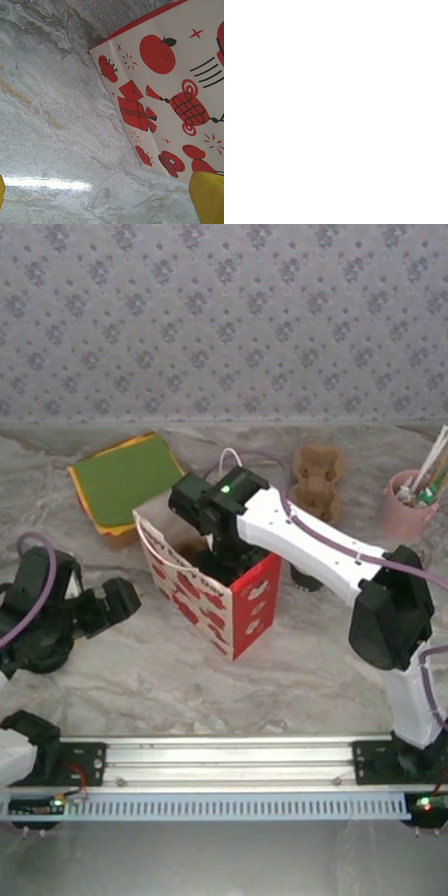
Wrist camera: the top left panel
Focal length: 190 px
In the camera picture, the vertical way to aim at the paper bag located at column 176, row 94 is up.
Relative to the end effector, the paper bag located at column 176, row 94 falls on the right.
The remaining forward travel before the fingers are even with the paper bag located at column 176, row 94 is 100 mm.
